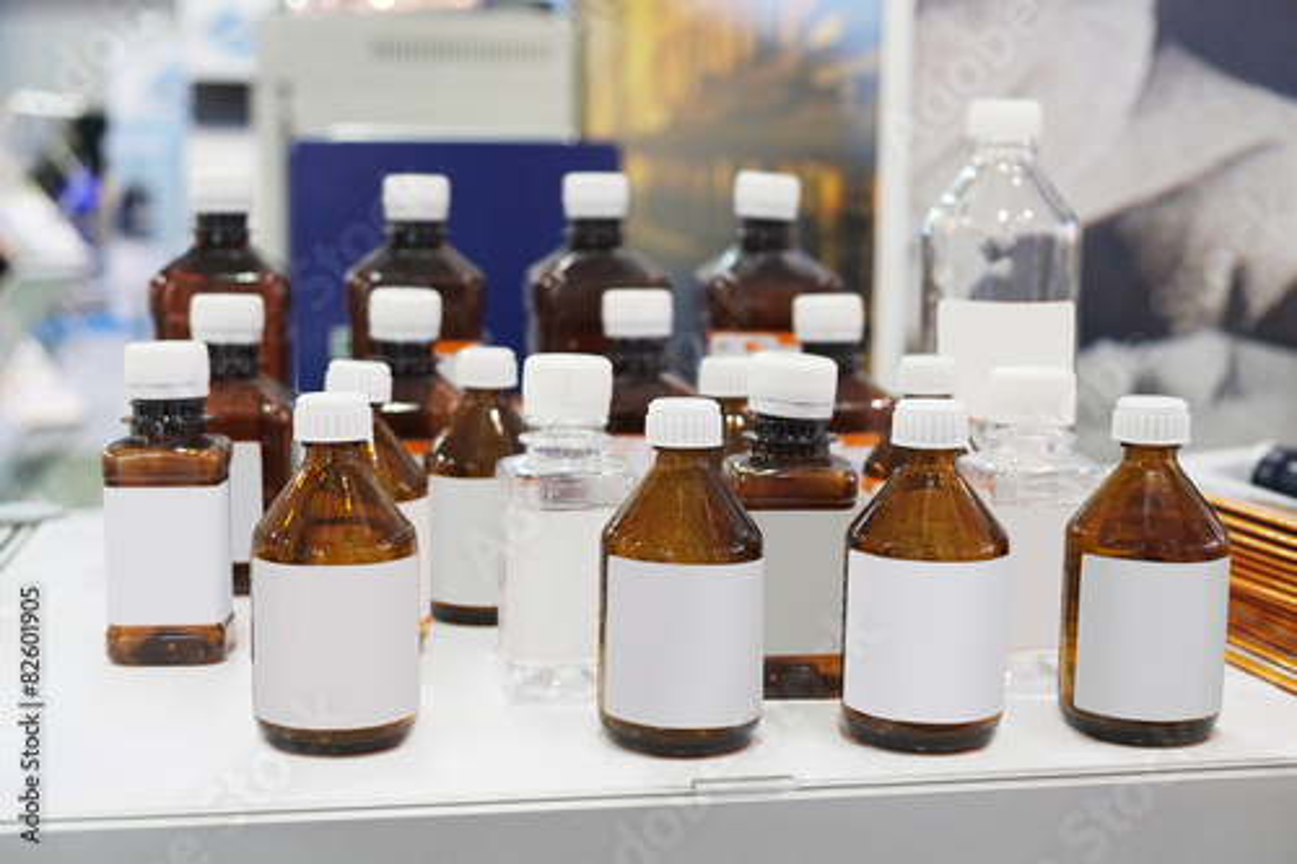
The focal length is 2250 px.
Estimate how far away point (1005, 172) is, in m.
0.94
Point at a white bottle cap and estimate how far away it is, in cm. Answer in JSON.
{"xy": [1033, 395], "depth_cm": 75.9}
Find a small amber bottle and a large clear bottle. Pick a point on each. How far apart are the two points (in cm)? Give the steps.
Small amber bottle: at (335, 595), depth ≈ 69.8 cm
Large clear bottle: at (559, 528), depth ≈ 76.0 cm
Gap across the image ≈ 6.9 cm
Depth gap = 76.0 − 69.8 = 6.2 cm
Distance = √(gap across the image² + depth gap²) = √(6.9² + 6.2²) = 9.3 cm
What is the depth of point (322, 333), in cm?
126.8
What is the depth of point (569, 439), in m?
0.78
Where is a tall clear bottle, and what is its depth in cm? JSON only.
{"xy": [999, 258], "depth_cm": 94.8}
